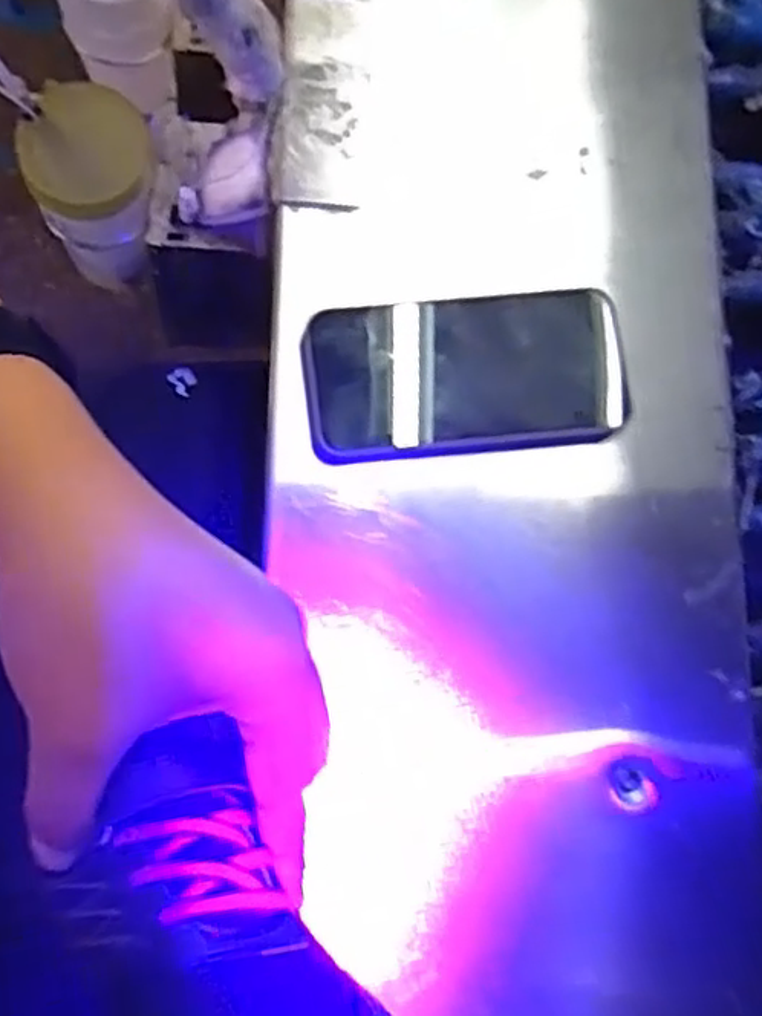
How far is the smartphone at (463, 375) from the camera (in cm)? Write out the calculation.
Edge pixels: (307, 389), (620, 362)
Physical size across the line of sight ≈ 15.9 cm
Size in pixels = √((620 - 307)² + (389 - 362)²) = 314 px
Focal length ≈ 920 px
Distance = focal length · physical size / size in pixels = 920 · 15.9 / 314 = 46.6 cm
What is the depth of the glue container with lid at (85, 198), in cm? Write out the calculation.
Edge pixels: (87, 80), (87, 280)
Physical size across the line of sight ≈ 12.5 cm
Size in pixels = 280 - 80 = 200 px
Distance = focal length · physical size / size in pixels = 920 · 12.5 / 200 = 57.5 cm
